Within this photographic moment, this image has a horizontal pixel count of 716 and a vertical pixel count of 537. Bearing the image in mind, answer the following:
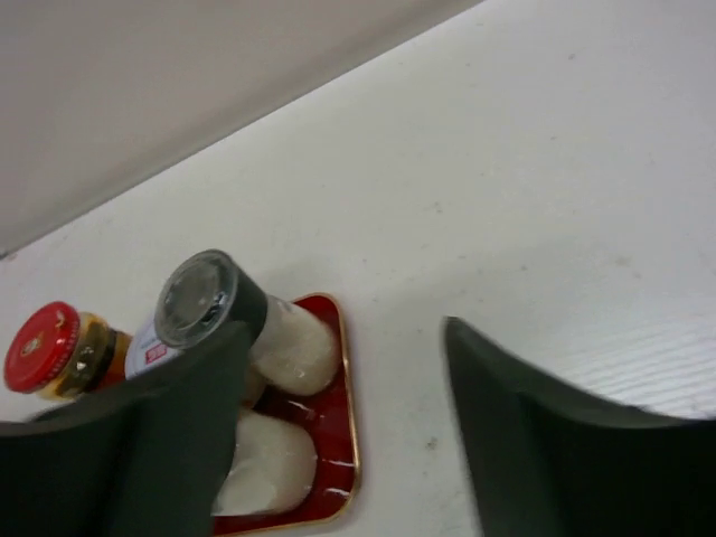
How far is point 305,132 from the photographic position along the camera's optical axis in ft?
1.652

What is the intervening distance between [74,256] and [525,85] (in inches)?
24.56

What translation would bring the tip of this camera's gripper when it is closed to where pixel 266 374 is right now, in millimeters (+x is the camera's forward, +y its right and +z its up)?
(157, -60, -51)

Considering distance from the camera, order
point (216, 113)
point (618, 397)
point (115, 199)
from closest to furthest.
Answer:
point (618, 397)
point (216, 113)
point (115, 199)

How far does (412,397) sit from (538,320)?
10.0cm

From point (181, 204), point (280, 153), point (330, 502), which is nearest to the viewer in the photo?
point (330, 502)

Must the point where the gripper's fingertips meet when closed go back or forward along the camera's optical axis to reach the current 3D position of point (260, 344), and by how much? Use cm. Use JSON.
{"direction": "forward", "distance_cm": 12.6}

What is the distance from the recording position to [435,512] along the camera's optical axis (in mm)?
268

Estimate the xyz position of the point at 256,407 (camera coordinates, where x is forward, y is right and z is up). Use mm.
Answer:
(359, -84, -111)

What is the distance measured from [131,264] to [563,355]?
500 millimetres

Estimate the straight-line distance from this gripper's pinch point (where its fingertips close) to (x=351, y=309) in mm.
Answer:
215

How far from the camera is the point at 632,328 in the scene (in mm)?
264

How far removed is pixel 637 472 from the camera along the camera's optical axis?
4.8 cm

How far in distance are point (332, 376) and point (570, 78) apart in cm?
31.6

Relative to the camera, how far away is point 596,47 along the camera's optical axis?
0.372 metres

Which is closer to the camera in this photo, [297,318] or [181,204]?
[297,318]

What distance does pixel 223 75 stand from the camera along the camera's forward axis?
1.788 feet

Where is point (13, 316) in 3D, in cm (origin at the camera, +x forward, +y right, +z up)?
(63.3, -50.4, -6.3)

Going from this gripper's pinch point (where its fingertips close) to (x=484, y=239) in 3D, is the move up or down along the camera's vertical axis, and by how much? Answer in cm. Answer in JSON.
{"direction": "up", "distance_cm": 4.4}

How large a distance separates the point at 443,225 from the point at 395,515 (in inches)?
8.45

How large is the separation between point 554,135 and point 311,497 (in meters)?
0.330

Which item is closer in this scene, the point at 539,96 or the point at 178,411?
the point at 178,411

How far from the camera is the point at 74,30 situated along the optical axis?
476 mm

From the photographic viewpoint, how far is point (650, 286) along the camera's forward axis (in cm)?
27.0

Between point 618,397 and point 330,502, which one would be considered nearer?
point 618,397

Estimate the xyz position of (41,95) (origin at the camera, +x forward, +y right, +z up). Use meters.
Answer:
(0.537, -0.393, 0.219)

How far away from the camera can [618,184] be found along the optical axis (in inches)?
12.16
